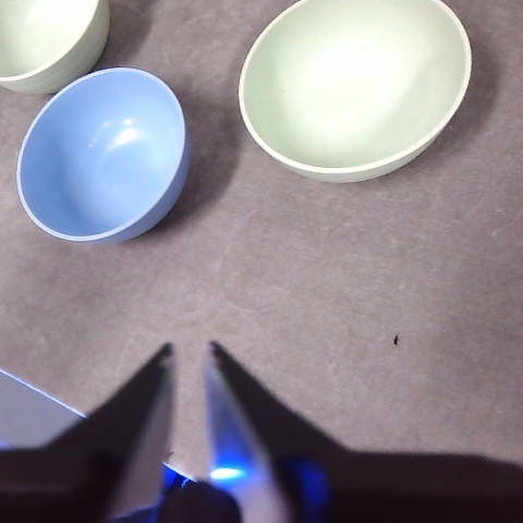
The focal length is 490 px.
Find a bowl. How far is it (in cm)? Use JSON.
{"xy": [351, 84], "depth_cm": 35.9}
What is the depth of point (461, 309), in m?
0.296
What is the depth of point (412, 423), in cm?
28.8
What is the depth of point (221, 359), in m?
0.118
